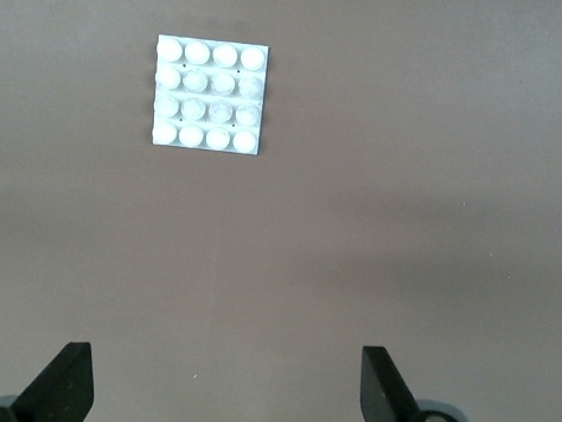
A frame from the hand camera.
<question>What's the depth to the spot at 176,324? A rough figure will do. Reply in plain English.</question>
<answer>I'd estimate 62 cm.</answer>
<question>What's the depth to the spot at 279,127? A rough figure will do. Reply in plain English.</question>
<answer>I'd estimate 55 cm.</answer>
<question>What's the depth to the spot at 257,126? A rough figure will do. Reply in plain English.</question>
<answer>I'd estimate 55 cm.</answer>
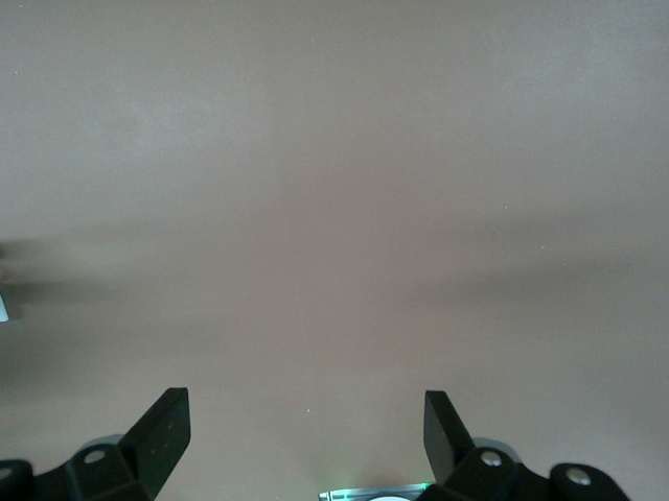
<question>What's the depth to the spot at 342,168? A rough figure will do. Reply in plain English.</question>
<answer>I'd estimate 55 cm.</answer>
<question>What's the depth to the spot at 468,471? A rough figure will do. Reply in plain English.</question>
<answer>I'd estimate 10 cm.</answer>
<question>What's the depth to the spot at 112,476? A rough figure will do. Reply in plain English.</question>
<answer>I'd estimate 10 cm.</answer>
